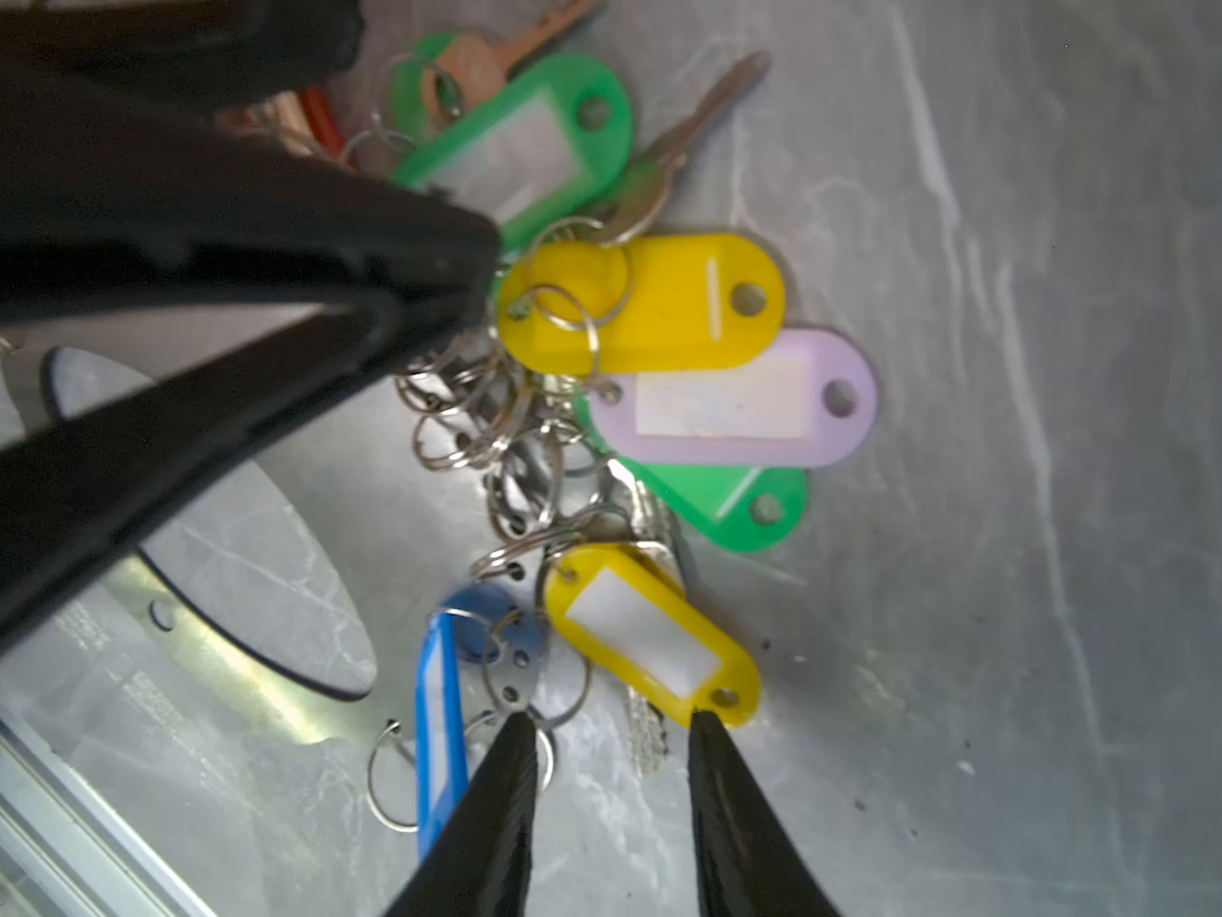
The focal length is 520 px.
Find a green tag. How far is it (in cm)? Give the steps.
Position in the image: (534, 154)
Opposite edges: (486, 102), (567, 214)
Apparent size = sqrt((567 - 486)^2 + (214 - 102)^2) = 138 px
True size ≈ 2.3 cm
Depth = focal length * true size / apparent size = 520 * 2.3 / 138 = 8.7 cm
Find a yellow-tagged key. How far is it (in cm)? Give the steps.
Position in the image: (615, 609)
Opposite edges: (556, 561), (747, 719)
Apparent size = sqrt((747 - 556)^2 + (719 - 561)^2) = 248 px
True size ≈ 4.9 cm
Depth = focal length * true size / apparent size = 520 * 4.9 / 248 = 10.3 cm
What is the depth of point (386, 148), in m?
0.10
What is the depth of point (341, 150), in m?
0.10
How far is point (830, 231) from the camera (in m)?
0.09
